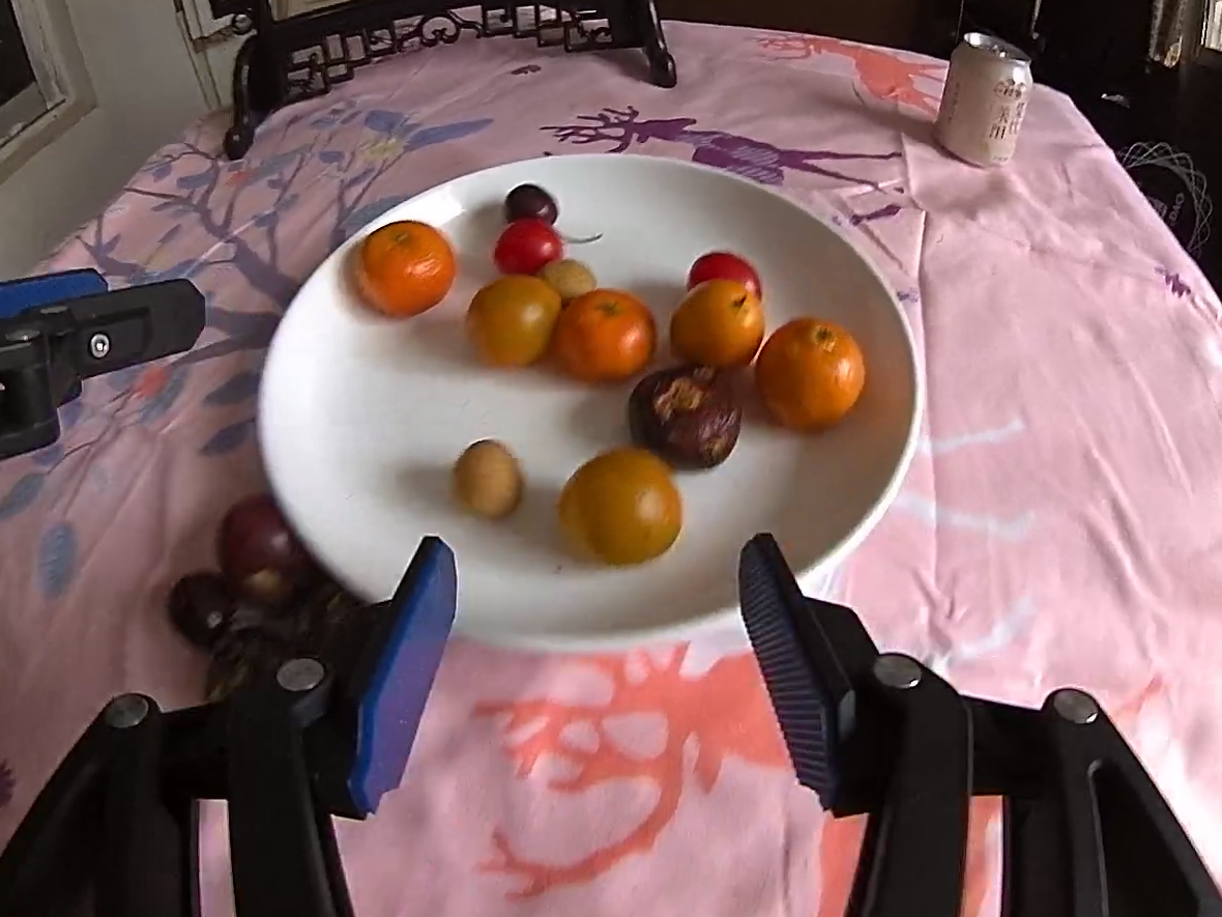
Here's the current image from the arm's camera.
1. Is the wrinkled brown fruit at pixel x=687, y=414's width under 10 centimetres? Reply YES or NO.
YES
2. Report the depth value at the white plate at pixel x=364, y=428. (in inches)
The camera sees the white plate at pixel x=364, y=428 at a depth of 9.4 inches.
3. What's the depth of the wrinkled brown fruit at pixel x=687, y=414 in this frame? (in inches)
The depth of the wrinkled brown fruit at pixel x=687, y=414 is 8.5 inches.
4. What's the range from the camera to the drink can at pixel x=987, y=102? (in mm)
From the lens, the drink can at pixel x=987, y=102 is about 351 millimetres away.
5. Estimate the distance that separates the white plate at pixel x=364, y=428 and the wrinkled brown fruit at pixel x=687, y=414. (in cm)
A string stretched from the white plate at pixel x=364, y=428 to the wrinkled brown fruit at pixel x=687, y=414 would measure 12.5 centimetres.
